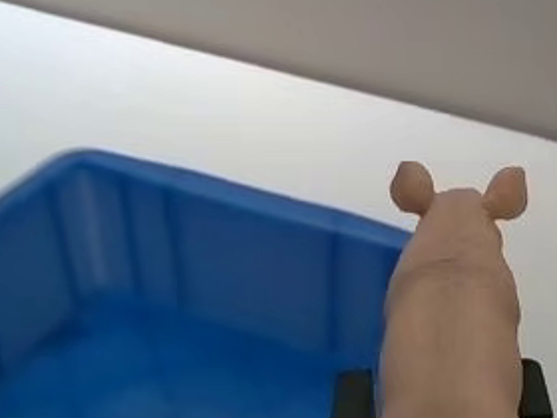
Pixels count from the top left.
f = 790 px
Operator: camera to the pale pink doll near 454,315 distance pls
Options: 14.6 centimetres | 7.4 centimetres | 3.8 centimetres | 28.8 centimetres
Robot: 14.6 centimetres
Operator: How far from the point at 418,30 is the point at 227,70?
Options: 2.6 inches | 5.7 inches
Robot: 5.7 inches
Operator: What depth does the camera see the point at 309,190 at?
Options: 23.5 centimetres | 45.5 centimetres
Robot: 45.5 centimetres
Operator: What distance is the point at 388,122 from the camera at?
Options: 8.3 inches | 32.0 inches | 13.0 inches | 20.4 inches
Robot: 20.4 inches
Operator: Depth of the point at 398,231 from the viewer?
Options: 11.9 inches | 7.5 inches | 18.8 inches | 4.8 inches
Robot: 11.9 inches
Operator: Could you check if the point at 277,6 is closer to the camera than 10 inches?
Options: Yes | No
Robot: No
